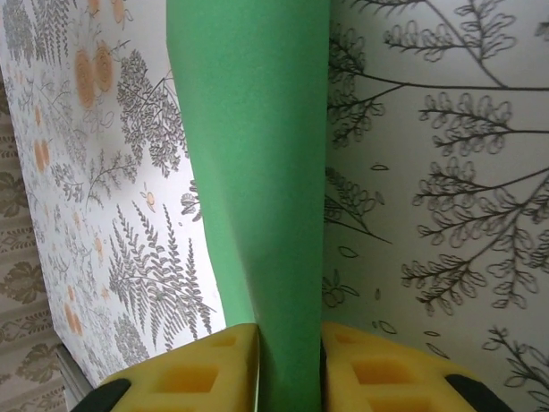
If I'm looking through this camera, how far away is point 85,130? Report lengths in centimeters. Reply in plain English.
Measured from the camera, point 85,130 is 26.5 cm away.
Point 339,312 further away than point 459,217?
yes
When you look at this photo, can you tell me which of the two, point 112,347 or point 394,333, is positioned farther away from the camera that took it? Reply in plain English.
Comparing point 112,347 with point 394,333, the object at greater depth is point 112,347.
What's the camera depth reading for point 54,110? Report lengths in centimeters. Reply in plain English.
The z-distance from the camera to point 54,110 is 32.0 cm.
Camera-to-point 529,88 range? Report lengths in centimeters. Reply in plain English.
The depth of point 529,88 is 6.5 cm.
